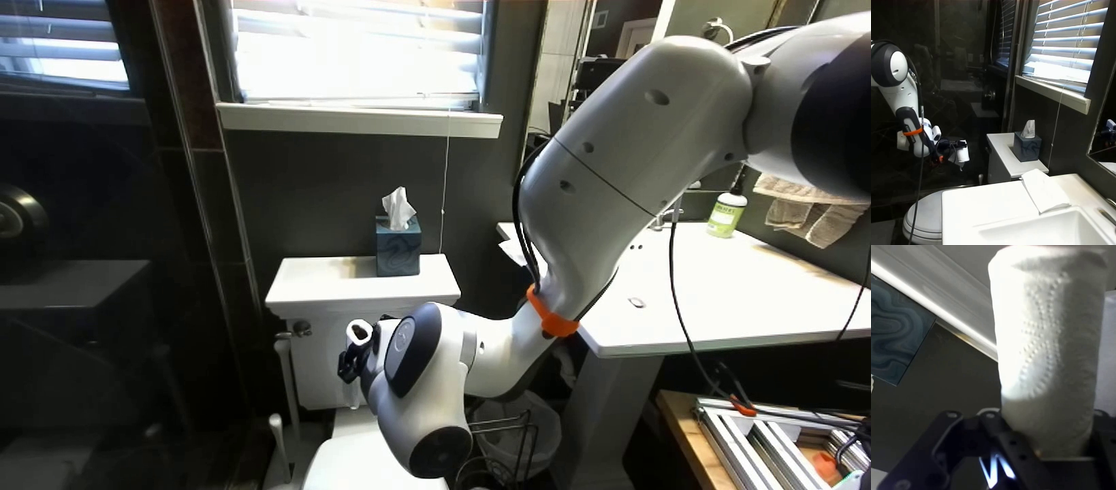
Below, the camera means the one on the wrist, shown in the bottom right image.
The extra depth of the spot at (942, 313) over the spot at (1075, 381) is 228 mm.
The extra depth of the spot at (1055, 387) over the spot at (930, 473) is 24 mm.
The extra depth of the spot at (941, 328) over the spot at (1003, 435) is 435 mm.
